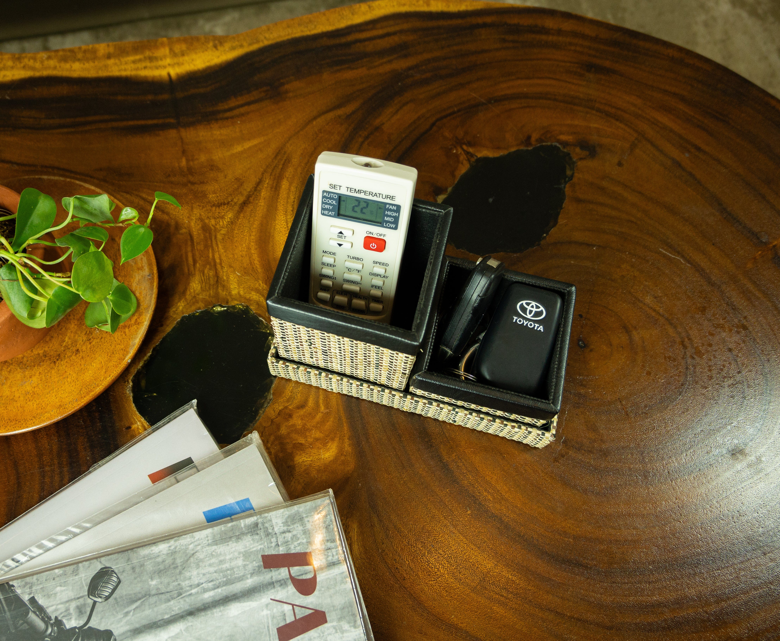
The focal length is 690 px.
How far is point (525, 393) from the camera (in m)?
0.426
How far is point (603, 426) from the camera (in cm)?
48.3
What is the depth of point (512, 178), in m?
0.542
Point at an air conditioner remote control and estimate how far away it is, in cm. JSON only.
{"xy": [358, 233], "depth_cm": 43.2}
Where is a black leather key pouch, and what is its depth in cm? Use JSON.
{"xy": [520, 340], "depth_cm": 43.1}
